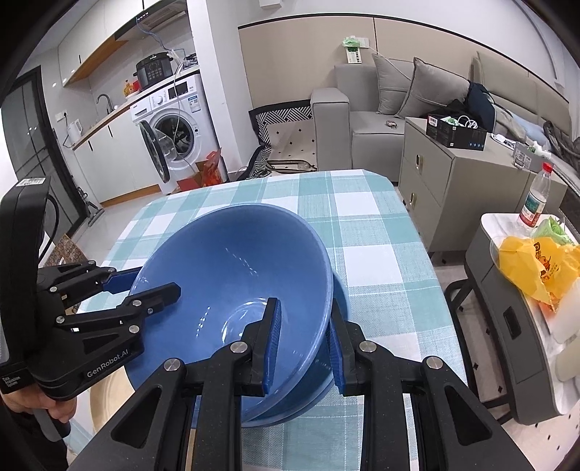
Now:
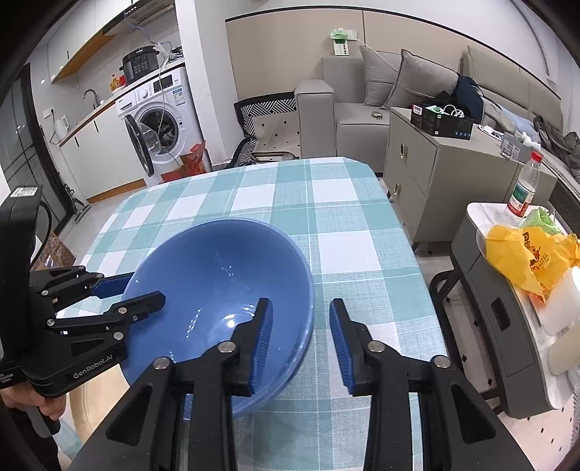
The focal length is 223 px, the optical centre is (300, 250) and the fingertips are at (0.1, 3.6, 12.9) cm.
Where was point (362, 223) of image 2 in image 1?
[384, 236]
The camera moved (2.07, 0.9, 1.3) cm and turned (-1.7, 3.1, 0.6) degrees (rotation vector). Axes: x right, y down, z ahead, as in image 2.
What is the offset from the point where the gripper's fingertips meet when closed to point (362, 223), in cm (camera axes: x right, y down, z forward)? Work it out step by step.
Match in image 1: (384, 236)
Lens distortion: small
Without the rotation = (384, 236) rotated by (1.7, -3.1, -0.6) degrees = (370, 229)
Disparity in x = 370 - 362 = 8 px, too small to triangulate
Depth by eye: about 33.4 cm
Right of the camera: about 9.6 cm
Down from the camera: about -4.3 cm
Offset = (right, down, depth) - fingertips = (9.6, -4.3, 33.4) - (0.1, 3.6, 12.9) = (9.5, -7.9, 20.5) cm
Is that point where the fingertips would close? no
